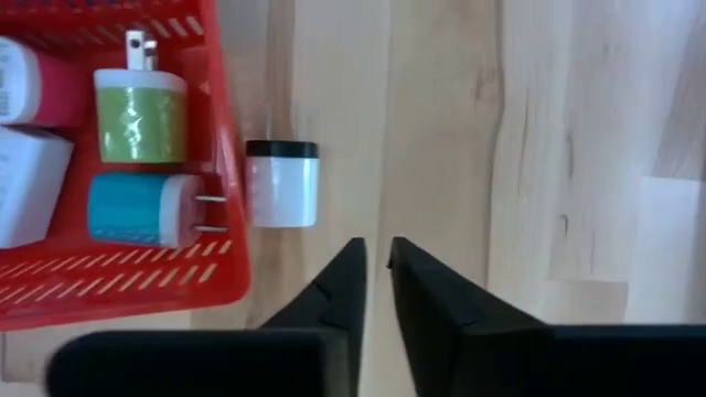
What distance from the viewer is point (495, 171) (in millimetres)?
177

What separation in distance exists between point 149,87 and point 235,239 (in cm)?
6.9

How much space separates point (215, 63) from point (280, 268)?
10.0 centimetres

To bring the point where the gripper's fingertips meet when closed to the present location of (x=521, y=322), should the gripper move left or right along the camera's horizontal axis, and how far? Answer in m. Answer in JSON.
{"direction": "right", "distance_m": 0.017}

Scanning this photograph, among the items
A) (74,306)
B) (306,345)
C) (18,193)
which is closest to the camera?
(306,345)

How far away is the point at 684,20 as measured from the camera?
0.176 meters

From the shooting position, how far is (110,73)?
131mm

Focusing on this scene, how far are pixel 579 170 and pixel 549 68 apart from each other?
0.173ft

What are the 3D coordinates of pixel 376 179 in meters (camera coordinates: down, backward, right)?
(-0.009, -0.175, 0.012)

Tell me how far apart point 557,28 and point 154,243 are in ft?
0.678

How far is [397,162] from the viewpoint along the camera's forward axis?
0.175 m

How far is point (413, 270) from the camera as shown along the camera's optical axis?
8.1cm

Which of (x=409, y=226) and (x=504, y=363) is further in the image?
(x=409, y=226)

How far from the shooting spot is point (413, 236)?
0.178m

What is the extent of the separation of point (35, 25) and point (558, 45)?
0.224 meters

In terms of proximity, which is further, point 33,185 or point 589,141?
point 589,141

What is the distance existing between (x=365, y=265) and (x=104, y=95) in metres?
0.119

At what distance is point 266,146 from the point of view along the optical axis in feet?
0.463

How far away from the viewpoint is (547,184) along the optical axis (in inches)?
7.06

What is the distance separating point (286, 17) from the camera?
16.7cm

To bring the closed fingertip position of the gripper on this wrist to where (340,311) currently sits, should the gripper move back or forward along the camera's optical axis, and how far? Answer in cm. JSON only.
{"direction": "back", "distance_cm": 4.6}

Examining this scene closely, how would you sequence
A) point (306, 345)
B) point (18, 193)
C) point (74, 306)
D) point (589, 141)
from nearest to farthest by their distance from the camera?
point (306, 345)
point (74, 306)
point (18, 193)
point (589, 141)

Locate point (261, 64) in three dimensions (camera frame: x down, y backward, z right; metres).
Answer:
(-0.063, -0.168, -0.042)

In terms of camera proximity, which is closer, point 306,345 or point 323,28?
point 306,345

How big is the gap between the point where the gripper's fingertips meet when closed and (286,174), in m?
0.057

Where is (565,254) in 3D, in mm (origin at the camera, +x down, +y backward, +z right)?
(29, -183, 109)

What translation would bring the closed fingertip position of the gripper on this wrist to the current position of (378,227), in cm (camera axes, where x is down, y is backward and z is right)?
(-0.4, -6.8, 0.2)
